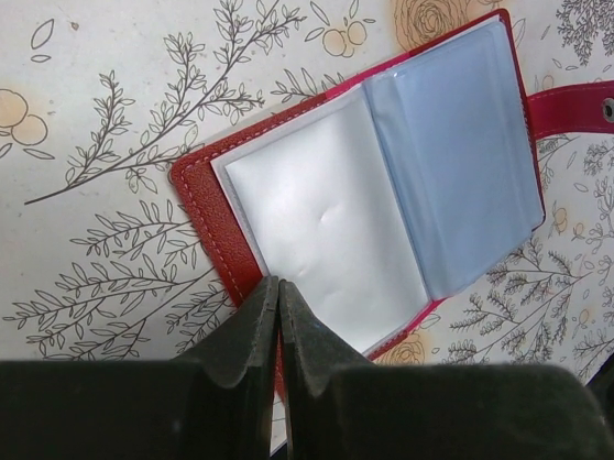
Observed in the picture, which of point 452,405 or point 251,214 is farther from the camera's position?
point 251,214

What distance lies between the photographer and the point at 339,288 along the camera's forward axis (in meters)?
0.165

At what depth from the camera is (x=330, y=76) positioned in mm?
155

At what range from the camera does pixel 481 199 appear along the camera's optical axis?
0.187 metres

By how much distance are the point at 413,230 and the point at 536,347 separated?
12.3 centimetres

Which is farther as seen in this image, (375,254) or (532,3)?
(532,3)

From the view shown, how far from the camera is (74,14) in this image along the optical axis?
0.113 m

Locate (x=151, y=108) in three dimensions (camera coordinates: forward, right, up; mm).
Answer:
(126, -46, 36)

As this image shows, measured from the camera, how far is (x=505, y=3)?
19.2 centimetres

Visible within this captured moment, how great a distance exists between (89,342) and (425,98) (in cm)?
14.4

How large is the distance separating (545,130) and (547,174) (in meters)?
0.030

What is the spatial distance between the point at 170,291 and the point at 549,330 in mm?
212

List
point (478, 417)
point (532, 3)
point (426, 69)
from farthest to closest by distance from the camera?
point (532, 3), point (426, 69), point (478, 417)

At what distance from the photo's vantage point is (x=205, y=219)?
13.7cm

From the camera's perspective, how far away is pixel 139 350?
13.4 cm

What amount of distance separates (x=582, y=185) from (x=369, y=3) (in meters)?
0.161

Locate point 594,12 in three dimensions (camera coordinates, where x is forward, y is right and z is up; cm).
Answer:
(22.4, 14.4, 10.9)

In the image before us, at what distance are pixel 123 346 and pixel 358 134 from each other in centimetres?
10.8

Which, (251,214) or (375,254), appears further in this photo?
(375,254)

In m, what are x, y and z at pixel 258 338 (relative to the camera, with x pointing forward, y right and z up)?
(0.091, -0.010, -0.023)

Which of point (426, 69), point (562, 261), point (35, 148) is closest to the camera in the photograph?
point (35, 148)

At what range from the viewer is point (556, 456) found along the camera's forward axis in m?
0.030

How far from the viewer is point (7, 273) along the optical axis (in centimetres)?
11.3
